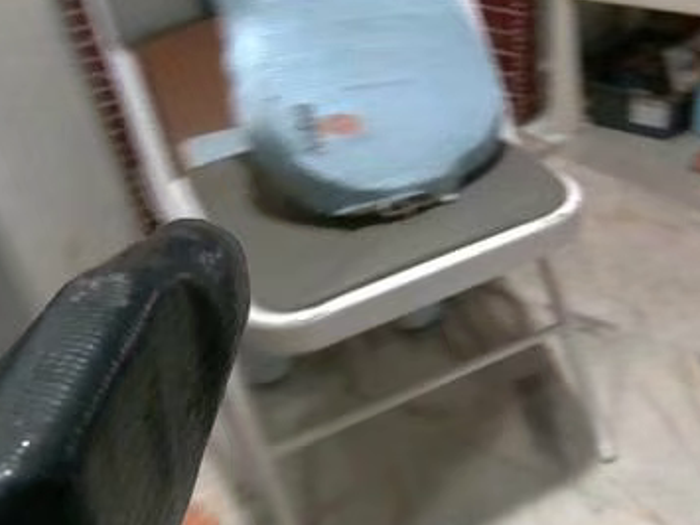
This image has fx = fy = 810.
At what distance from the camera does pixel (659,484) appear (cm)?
Approximately 99.3 cm.
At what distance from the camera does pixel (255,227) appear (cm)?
Approximately 86.4 cm.
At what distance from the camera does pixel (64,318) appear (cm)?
Approximately 7.2 cm.
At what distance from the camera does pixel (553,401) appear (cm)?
Approximately 113.4 cm.
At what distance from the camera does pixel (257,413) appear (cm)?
Approximately 121.3 cm.
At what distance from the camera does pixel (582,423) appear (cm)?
Approximately 109.2 cm.
